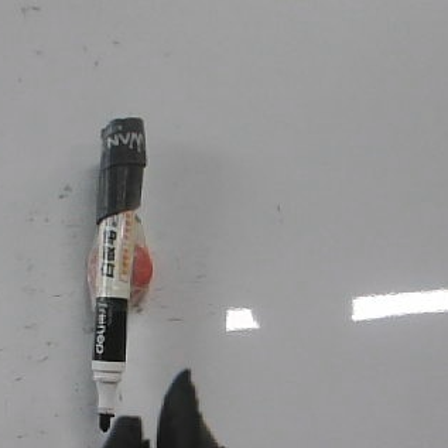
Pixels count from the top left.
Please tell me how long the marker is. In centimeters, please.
13.6 cm
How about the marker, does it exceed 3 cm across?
no
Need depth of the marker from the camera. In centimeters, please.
30.4 cm
